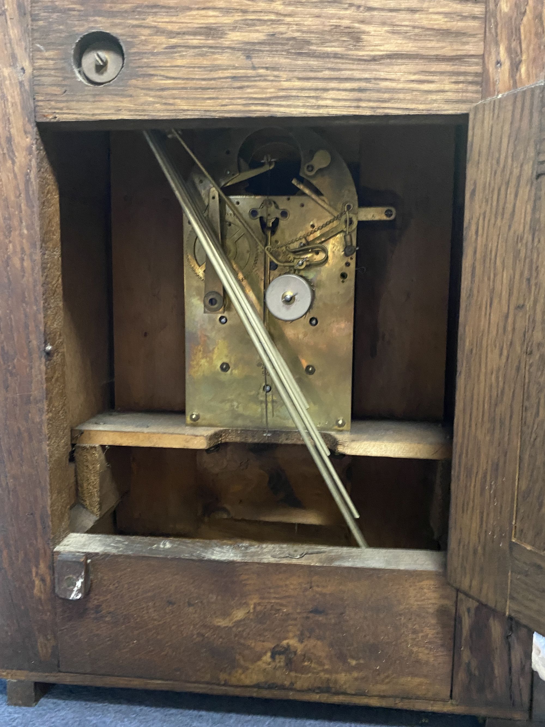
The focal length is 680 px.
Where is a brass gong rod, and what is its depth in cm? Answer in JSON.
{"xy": [259, 337], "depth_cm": 43.7}
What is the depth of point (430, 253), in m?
0.492
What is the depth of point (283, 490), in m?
0.538
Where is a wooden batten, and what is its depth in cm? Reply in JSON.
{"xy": [208, 437], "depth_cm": 46.1}
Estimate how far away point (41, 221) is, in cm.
39.6
